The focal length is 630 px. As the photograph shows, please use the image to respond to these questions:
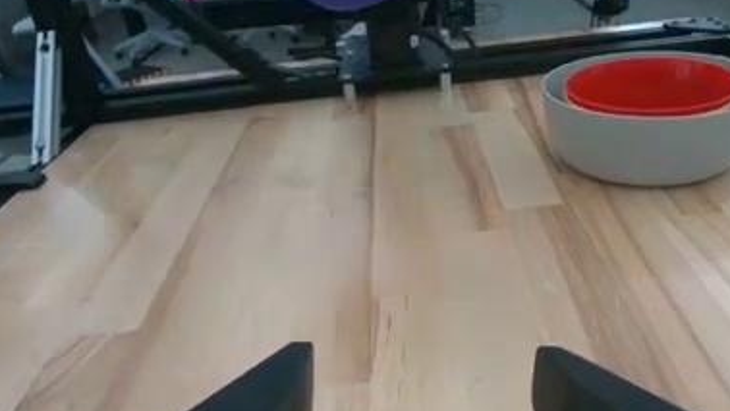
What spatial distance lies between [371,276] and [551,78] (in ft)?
0.776

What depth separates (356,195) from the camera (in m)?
0.489

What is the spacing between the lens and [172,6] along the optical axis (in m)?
0.689

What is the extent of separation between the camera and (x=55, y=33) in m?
0.690

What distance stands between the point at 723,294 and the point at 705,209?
0.096m

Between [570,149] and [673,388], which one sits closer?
[673,388]

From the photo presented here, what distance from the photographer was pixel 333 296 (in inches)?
14.68

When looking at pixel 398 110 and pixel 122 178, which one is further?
pixel 398 110

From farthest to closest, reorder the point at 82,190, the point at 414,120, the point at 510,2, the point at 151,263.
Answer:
the point at 510,2, the point at 414,120, the point at 82,190, the point at 151,263

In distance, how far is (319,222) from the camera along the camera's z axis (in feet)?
1.501

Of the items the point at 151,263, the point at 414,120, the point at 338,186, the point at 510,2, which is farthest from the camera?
the point at 510,2

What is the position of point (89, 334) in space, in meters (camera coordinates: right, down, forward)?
(-0.162, 0.077, 0.367)

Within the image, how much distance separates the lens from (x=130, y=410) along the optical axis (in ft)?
1.002

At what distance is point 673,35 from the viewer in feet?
2.407

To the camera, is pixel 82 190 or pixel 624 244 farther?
pixel 82 190

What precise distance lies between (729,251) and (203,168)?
425 mm

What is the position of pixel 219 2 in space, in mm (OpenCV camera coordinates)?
(-248, -343, 1104)

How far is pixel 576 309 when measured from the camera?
0.336 m

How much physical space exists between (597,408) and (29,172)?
62.7 centimetres

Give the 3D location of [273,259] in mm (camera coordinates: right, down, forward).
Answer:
(-61, 37, 420)

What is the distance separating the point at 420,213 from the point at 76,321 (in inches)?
9.35

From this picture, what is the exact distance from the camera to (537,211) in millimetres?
435
